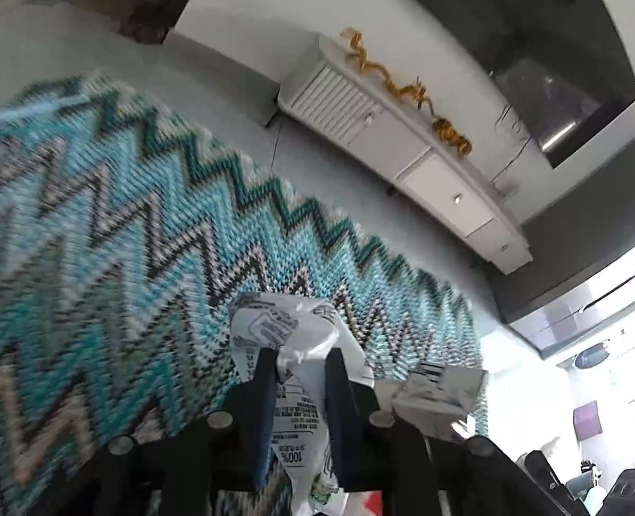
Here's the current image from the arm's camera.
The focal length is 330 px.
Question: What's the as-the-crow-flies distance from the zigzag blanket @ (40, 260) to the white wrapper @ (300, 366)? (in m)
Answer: 0.157 m

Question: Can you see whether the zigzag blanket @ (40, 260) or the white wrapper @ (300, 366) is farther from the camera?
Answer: The farther one is the zigzag blanket.

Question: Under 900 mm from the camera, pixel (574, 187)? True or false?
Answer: False

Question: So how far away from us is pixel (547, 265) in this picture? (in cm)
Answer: Approximately 177.7 cm.

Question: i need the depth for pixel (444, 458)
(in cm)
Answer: 6.7 cm, roughly.

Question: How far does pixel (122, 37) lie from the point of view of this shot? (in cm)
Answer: The depth is 103.6 cm.

